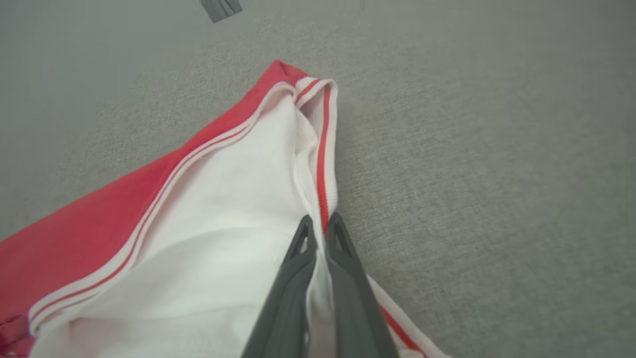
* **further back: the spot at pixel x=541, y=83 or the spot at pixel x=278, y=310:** the spot at pixel x=541, y=83
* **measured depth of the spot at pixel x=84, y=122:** 22.4 cm
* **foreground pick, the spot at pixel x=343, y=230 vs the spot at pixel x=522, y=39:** the spot at pixel x=343, y=230
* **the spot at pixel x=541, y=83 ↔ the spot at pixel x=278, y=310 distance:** 16.0 cm
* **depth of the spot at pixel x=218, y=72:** 20.0 cm
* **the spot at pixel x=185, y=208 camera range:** 12.4 cm
